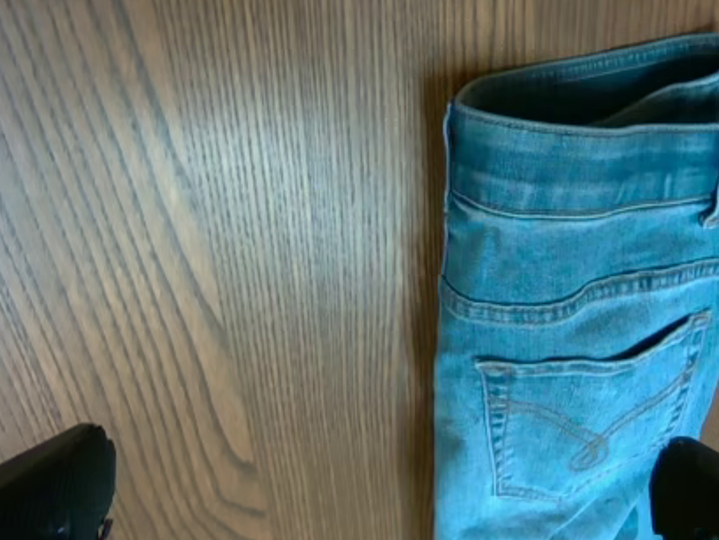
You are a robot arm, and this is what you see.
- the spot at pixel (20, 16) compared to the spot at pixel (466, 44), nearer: the spot at pixel (20, 16)
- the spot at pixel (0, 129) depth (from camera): 8.5 inches
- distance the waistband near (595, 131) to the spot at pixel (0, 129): 9.6 inches
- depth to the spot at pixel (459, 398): 12.4 inches
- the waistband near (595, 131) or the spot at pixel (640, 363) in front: the waistband near (595, 131)
